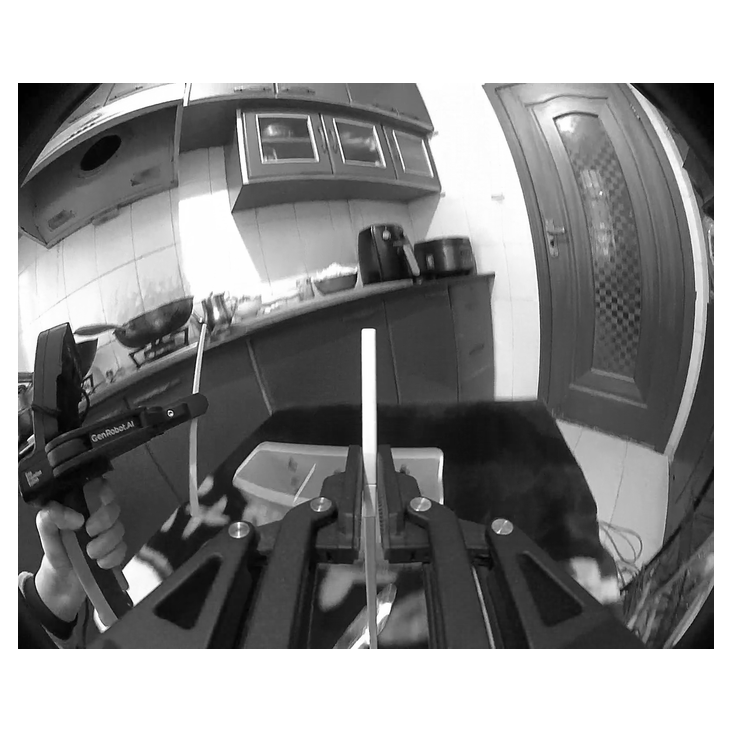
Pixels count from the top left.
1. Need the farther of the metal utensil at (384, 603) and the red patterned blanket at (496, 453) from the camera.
The red patterned blanket
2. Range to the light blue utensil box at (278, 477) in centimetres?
27.7 cm
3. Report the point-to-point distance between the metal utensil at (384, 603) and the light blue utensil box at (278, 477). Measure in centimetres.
17.6 cm
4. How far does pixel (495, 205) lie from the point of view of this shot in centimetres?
103.1 cm
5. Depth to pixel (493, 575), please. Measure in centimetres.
5.6 cm
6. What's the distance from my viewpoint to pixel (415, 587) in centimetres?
18.8 cm
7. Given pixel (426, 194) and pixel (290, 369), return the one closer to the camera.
Pixel (290, 369)
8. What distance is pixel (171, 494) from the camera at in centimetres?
57.4 cm
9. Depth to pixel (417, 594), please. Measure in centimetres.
18.1 cm
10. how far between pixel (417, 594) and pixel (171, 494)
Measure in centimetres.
74.1 cm
